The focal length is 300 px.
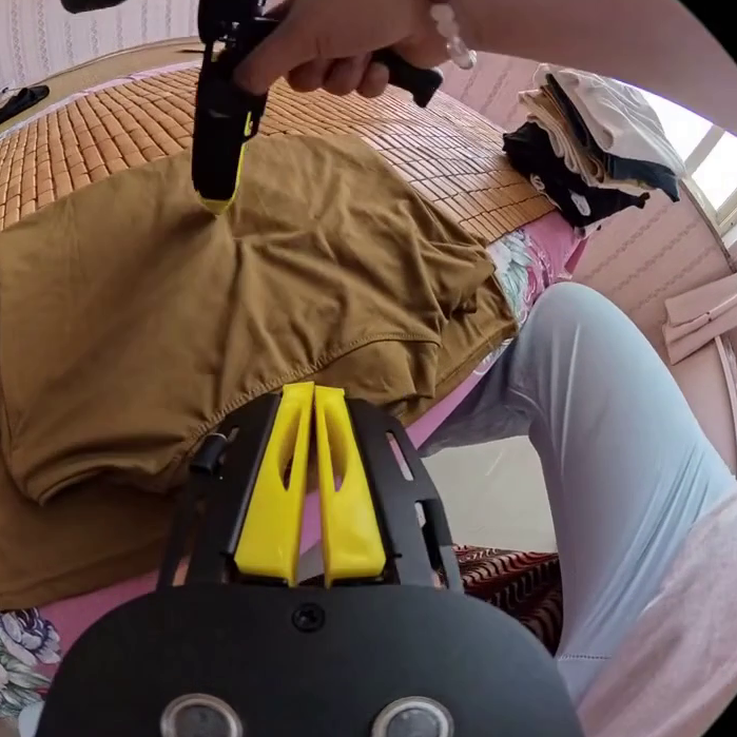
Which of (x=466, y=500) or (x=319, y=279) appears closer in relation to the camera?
(x=319, y=279)

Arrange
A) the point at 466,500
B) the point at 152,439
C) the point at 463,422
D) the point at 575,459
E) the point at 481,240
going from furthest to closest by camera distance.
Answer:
the point at 466,500, the point at 463,422, the point at 481,240, the point at 575,459, the point at 152,439

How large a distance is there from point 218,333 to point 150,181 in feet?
0.604

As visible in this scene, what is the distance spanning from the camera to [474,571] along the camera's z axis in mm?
370

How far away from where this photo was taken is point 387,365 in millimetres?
207

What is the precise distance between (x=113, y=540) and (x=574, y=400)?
1.315 feet

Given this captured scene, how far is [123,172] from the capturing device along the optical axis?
0.611 ft

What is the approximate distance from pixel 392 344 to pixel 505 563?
15.35 inches

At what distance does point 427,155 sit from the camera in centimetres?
42.0

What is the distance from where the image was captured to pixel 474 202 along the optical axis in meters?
0.386

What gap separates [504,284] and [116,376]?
1.249 feet

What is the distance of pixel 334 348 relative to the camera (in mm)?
197

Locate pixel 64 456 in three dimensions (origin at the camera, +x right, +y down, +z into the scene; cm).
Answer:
(-17.0, 4.8, 10.5)

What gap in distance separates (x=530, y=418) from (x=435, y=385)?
194 millimetres

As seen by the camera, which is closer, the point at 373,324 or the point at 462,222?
the point at 373,324

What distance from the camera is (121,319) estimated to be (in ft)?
0.491

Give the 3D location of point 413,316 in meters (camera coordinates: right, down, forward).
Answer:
(0.036, -0.040, 0.231)

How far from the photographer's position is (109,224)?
6.60 inches

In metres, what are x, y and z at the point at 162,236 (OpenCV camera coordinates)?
(-0.155, -0.106, 0.181)

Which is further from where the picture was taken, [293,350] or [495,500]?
[495,500]

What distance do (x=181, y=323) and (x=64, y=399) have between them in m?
0.092

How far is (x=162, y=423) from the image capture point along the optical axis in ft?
0.450

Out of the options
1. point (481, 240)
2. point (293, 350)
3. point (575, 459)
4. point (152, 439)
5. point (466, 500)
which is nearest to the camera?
point (152, 439)
